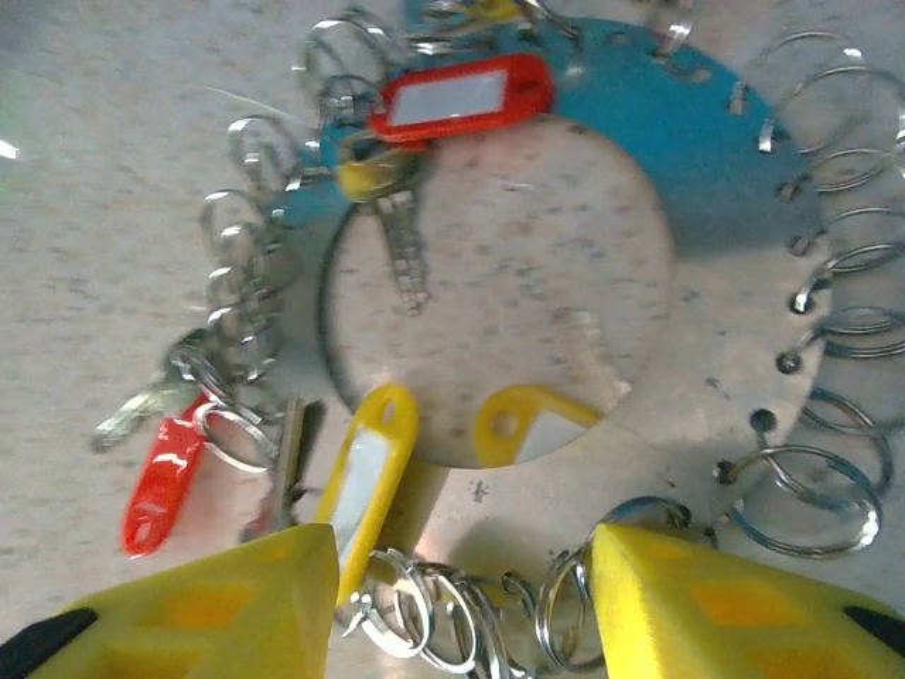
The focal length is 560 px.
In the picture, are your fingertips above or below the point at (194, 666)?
Above.
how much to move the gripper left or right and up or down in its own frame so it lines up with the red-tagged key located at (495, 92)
0.8 cm to the right / 6.8 cm up.
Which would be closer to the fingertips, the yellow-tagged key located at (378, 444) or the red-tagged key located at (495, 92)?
The yellow-tagged key.
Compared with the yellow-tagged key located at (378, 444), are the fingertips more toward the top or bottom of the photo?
Bottom.
